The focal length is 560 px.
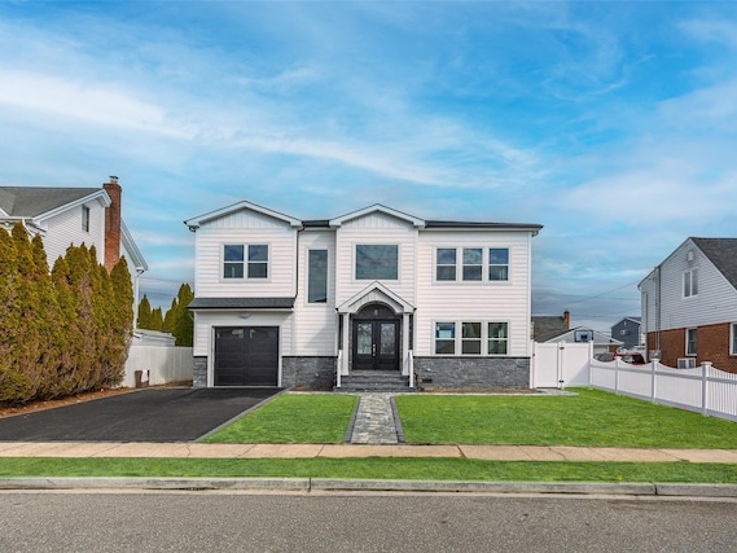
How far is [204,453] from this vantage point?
921cm

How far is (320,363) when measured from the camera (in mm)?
22399

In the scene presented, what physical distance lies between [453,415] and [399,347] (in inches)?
335

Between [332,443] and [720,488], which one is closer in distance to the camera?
[720,488]

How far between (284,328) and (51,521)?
16382mm

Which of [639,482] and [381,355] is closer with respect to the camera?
[639,482]

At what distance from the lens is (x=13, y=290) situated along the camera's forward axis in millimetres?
14897

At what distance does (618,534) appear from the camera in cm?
582

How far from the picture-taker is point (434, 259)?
22806 millimetres

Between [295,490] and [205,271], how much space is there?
16.5 m

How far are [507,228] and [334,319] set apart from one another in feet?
25.6

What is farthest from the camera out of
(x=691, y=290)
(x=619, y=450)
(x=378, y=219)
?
(x=691, y=290)

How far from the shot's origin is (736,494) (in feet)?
24.1

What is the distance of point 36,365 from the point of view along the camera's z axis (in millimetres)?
15796

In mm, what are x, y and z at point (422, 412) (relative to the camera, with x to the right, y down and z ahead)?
(1395, 3488, 14356)

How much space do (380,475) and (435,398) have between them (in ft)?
34.7

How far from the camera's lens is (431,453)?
9.21 m

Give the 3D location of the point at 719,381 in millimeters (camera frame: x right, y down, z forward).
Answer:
(8678, 2596, 13873)

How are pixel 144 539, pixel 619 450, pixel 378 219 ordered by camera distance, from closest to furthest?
pixel 144 539, pixel 619 450, pixel 378 219

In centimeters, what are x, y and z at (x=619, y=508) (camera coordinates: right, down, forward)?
(303, 280, 676)

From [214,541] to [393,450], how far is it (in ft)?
14.9

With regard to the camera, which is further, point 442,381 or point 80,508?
point 442,381

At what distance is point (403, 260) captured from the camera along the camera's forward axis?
2224cm
